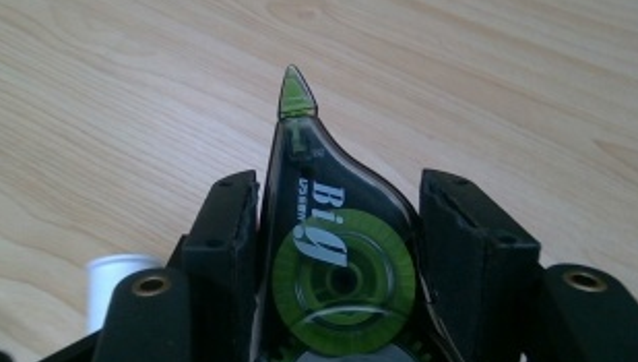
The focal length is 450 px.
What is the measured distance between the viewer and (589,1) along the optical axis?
9.97 inches

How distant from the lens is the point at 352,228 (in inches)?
3.50

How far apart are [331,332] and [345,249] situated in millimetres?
16

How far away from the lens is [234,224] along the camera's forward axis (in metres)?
0.08

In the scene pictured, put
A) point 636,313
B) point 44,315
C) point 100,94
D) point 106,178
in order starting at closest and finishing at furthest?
point 636,313 → point 44,315 → point 106,178 → point 100,94

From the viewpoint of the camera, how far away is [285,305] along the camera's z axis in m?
0.09

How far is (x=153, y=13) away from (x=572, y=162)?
22.8 centimetres

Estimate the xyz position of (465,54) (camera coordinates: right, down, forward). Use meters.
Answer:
(0.076, -0.065, 0.233)

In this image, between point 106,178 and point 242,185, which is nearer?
point 242,185

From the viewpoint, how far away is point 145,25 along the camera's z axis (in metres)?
0.24

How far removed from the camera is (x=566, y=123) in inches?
8.42

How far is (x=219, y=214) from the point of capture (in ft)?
0.27

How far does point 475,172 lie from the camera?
20.1 centimetres

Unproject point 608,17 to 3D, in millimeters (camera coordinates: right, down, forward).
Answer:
(157, -89, 247)

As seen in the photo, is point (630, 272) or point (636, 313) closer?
point (636, 313)

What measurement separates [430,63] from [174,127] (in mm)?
132

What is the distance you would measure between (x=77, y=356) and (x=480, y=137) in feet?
0.62

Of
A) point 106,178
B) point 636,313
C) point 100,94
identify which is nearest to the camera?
point 636,313

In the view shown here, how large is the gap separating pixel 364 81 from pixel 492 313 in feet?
0.55

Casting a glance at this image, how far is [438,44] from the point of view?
237 mm

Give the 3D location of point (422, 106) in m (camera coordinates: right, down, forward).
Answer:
(0.049, -0.036, 0.217)

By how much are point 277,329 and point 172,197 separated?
12.2 centimetres
